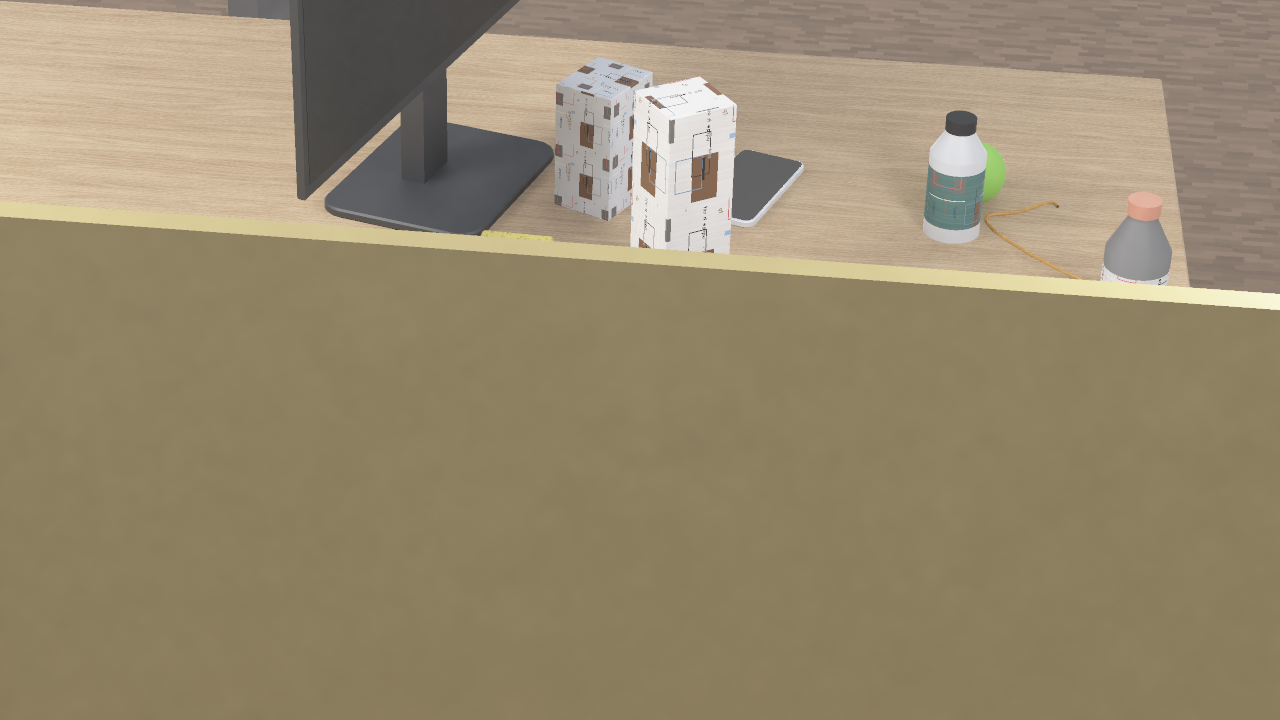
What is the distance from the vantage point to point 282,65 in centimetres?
302.4

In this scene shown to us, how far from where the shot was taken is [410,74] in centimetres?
265.9

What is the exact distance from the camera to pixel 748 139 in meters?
2.902

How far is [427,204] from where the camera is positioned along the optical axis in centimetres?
273.8

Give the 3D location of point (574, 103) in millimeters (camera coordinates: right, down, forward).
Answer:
(-63, -248, 2697)

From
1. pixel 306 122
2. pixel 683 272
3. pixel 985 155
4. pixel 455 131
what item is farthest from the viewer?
pixel 455 131

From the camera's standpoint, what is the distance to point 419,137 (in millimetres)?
2750

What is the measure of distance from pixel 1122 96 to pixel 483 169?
717 mm

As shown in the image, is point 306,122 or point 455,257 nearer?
point 455,257

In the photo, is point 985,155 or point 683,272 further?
point 985,155

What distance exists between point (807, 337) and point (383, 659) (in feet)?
1.284

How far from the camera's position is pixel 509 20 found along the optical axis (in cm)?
469.2

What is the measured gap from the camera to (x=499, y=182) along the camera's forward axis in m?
2.782

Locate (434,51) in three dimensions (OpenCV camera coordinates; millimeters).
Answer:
(-199, -299, 2702)

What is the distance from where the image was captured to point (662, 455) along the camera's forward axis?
1.798 metres

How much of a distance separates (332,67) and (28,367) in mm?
740

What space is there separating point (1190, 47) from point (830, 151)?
1955 millimetres
